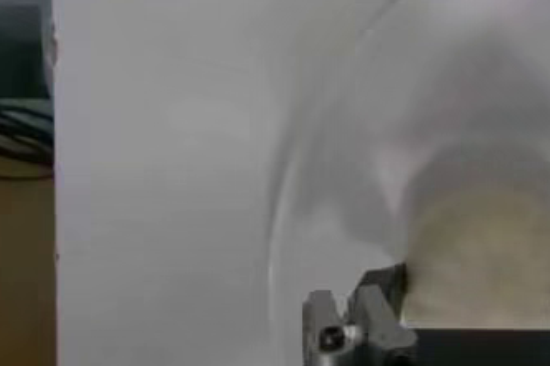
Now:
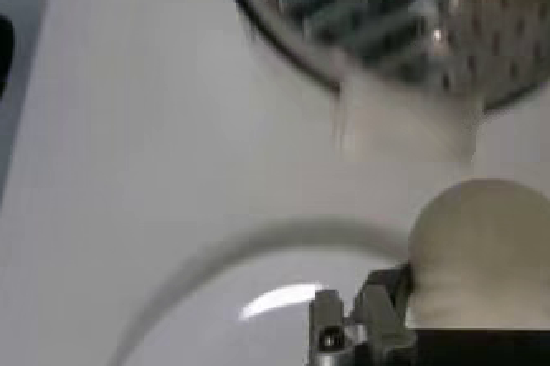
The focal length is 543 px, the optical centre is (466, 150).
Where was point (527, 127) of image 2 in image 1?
out of view
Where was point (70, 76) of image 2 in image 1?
out of view
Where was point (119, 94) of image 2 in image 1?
out of view
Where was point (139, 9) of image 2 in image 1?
out of view
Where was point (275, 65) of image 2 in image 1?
out of view
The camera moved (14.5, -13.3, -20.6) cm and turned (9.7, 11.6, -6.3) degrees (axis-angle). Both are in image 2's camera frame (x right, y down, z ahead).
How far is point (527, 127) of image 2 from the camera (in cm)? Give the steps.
Match in image 1: out of view, so can't triangulate
Depth by eye ≈ 55.5 cm
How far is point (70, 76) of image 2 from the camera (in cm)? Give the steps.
Match in image 1: out of view, so can't triangulate
Depth by eye ≈ 44.3 cm
